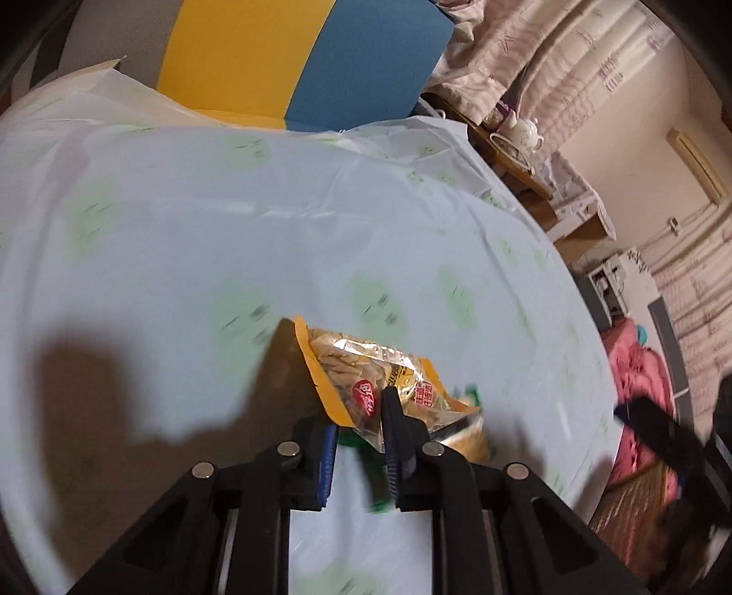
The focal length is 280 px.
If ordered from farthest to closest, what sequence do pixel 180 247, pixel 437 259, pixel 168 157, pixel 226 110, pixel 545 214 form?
1. pixel 545 214
2. pixel 226 110
3. pixel 437 259
4. pixel 168 157
5. pixel 180 247

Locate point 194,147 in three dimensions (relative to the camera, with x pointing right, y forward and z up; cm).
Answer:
(-15.4, 19.2, 16.0)

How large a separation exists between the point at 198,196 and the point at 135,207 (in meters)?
0.052

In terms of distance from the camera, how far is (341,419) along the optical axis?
4.10 inches

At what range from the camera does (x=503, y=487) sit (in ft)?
0.197

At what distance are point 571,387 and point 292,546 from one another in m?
0.411

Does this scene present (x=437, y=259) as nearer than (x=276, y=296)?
No

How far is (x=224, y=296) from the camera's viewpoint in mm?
156

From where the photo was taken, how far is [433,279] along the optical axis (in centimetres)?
26.0

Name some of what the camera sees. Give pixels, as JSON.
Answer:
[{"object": "green-ended cracker packet", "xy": [462, 425]}, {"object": "orange-edged clear snack bag", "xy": [361, 371]}]

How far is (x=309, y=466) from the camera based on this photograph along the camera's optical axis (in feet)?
0.242

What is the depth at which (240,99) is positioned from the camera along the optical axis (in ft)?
1.756

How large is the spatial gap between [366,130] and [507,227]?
1.560 ft

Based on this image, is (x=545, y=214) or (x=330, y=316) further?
(x=545, y=214)

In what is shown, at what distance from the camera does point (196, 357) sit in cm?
13.2

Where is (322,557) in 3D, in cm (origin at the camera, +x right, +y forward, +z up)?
(-2.0, 11.1, -12.9)

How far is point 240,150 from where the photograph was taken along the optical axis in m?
0.218

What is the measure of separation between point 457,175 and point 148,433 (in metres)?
0.674
